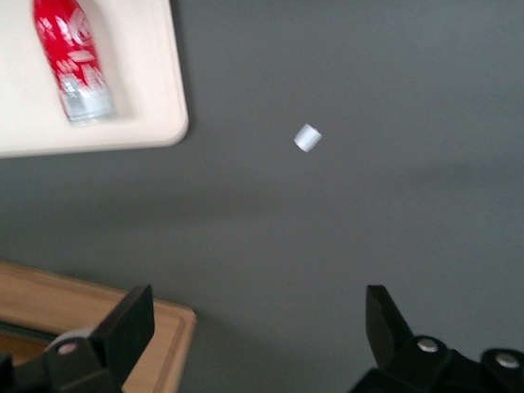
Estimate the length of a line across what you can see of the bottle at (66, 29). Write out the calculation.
True size ≈ 5.0 cm
Endpoints: (40, 38), (88, 22)
Apparent size = √((88 − 40)² + (38 − 22)²) = 51 px
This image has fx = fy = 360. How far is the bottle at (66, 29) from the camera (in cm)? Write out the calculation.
Depth = focal length × true size ÷ apparent size = 360 × 5.0 ÷ 51 = 35.3 cm
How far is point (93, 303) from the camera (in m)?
0.495
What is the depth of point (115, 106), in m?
0.442
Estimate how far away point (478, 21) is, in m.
0.417
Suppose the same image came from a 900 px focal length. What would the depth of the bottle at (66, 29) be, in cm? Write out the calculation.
Depth = focal length × true size ÷ apparent size = 900 × 5.0 ÷ 51 = 88.2 cm
